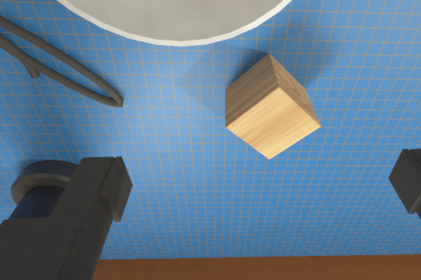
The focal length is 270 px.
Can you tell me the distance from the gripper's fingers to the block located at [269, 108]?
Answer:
~83 millimeters
